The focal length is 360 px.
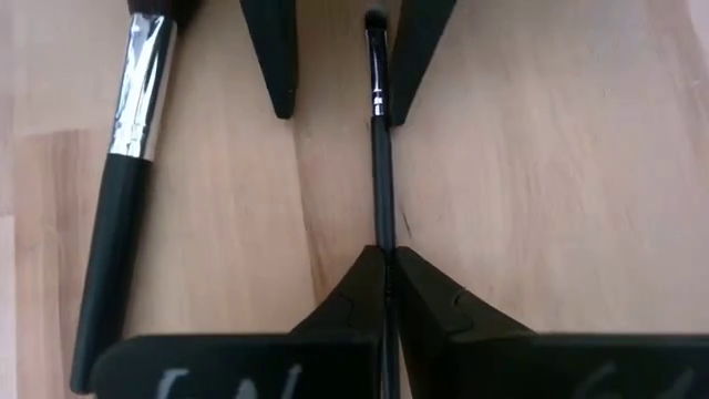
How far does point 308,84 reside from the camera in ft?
0.34

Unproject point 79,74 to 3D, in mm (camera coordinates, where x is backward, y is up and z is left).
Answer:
(-99, 36, 78)

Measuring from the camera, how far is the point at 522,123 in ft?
0.33

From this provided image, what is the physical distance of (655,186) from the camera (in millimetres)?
99

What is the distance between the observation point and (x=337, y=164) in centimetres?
10.0

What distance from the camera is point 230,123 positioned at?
100 mm

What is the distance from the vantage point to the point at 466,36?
102 millimetres

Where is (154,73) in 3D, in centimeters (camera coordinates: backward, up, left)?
(-9.6, 3.5, 5.5)

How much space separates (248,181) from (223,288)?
0.03 metres

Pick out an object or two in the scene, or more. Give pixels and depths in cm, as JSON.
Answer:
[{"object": "thin dark makeup brush", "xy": [382, 165], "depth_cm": 9.7}, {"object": "thicker brush", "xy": [124, 188], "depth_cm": 9.2}]

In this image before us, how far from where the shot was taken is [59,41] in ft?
0.33

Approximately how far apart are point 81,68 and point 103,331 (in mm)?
72

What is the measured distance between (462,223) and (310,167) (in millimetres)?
44

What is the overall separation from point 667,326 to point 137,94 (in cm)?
15.4

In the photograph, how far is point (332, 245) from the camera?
98 millimetres
